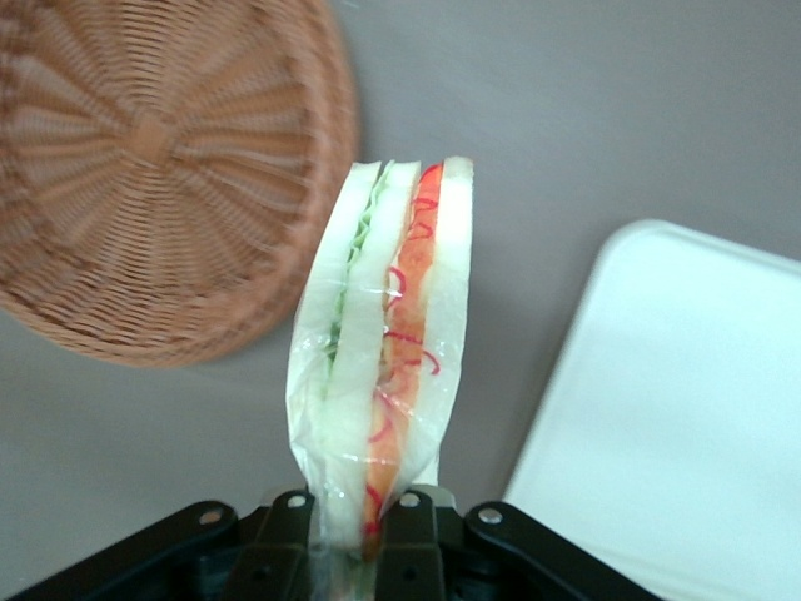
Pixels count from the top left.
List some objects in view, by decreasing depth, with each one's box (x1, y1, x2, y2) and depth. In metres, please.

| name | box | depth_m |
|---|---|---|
| white plastic tray | [506, 222, 801, 601] | 0.354 |
| brown wicker basket | [0, 0, 357, 366] | 0.335 |

